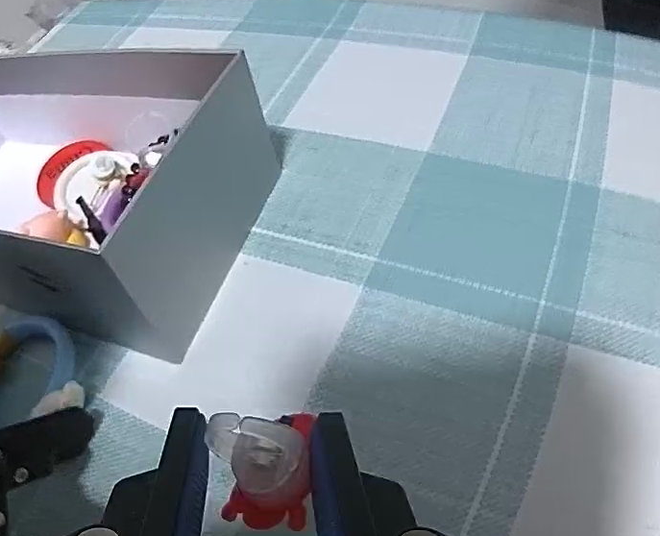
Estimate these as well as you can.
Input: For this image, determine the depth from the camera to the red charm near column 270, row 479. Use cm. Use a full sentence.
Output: Looking through the camera, the red charm near column 270, row 479 is about 11.4 cm away.
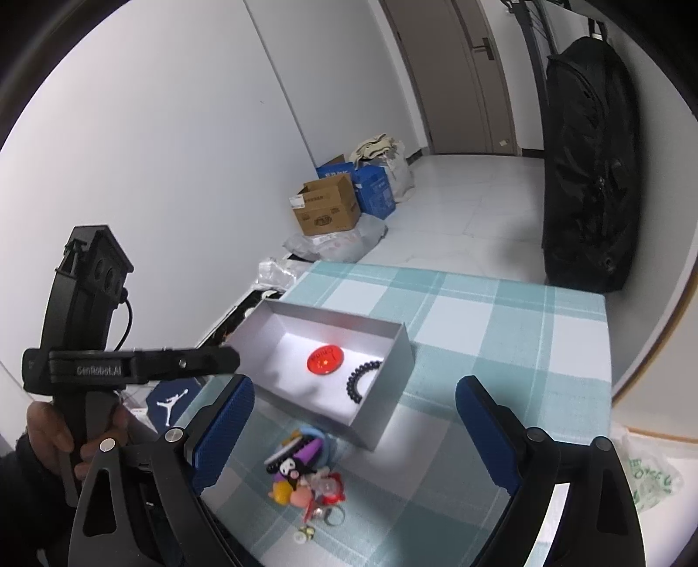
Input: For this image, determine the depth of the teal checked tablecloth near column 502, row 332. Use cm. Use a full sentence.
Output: Looking through the camera, the teal checked tablecloth near column 502, row 332 is about 24.7 cm away.
